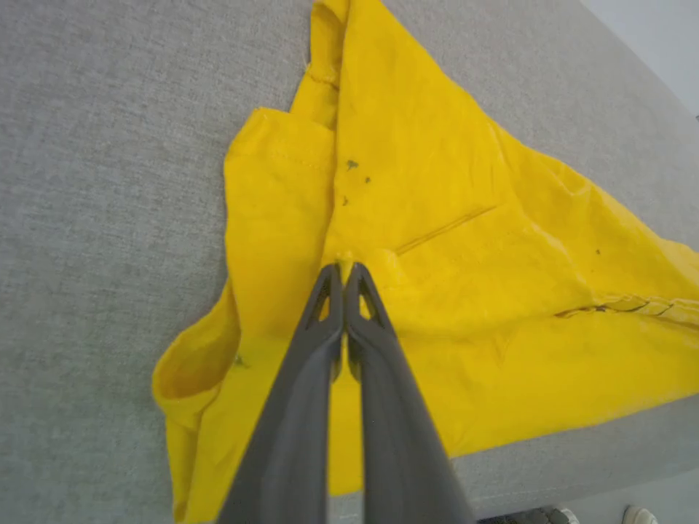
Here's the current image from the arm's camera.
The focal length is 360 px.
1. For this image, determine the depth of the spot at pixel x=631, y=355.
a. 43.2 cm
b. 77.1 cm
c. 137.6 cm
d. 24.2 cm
d
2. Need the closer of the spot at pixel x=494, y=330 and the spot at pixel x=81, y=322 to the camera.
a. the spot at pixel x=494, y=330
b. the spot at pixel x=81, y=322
b
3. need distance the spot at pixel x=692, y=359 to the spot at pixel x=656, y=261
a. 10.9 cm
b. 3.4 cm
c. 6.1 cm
a
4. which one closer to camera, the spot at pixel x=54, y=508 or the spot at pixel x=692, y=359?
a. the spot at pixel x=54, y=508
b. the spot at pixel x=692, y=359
a
